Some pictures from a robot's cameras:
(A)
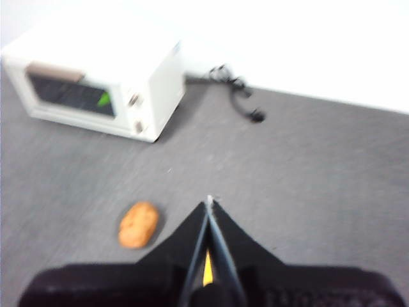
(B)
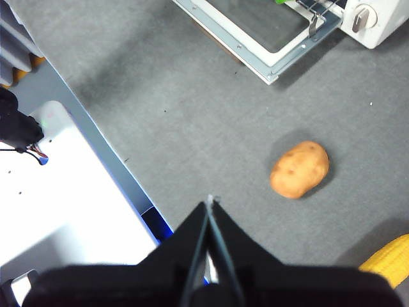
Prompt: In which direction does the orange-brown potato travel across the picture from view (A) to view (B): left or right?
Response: Right

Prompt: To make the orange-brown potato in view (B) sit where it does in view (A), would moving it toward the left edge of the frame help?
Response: Yes

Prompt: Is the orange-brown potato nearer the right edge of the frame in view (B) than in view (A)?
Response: Yes

